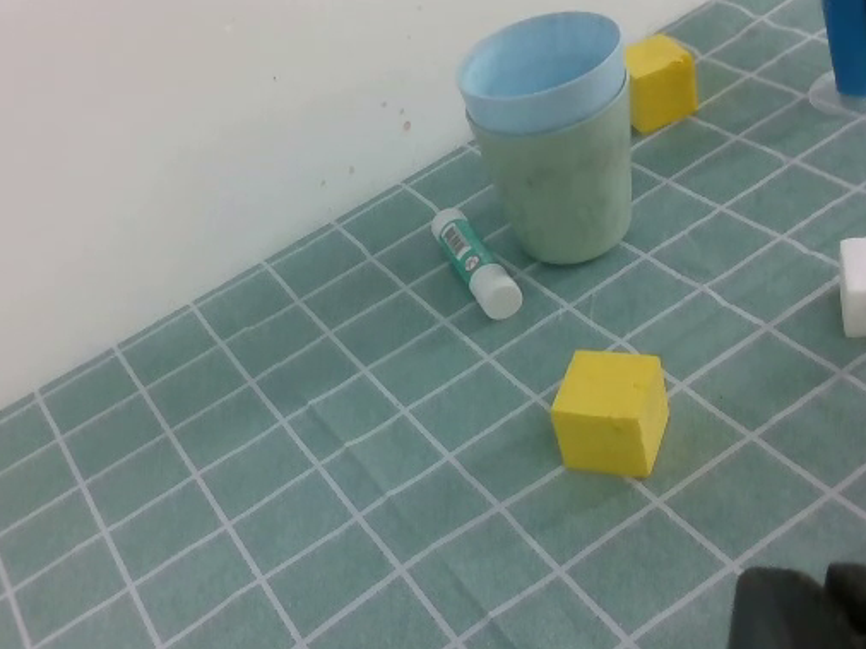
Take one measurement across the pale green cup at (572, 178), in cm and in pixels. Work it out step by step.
Actual span ≈ 6.3 cm
Edges: (500, 195), (630, 165)
Apparent span = √((630 - 500)² + (195 - 165)²) = 133 px
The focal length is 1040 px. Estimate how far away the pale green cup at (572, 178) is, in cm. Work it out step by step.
Distance from the camera = focal length × actual span / apparent span = 1040 × 6.3 / 133 = 49.3 cm
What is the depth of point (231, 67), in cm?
54.4
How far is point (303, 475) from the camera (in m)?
0.47
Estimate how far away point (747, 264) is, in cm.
49.0
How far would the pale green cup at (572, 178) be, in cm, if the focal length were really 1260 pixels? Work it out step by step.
Distance from the camera = focal length × actual span / apparent span = 1260 × 6.3 / 133 = 59.7 cm
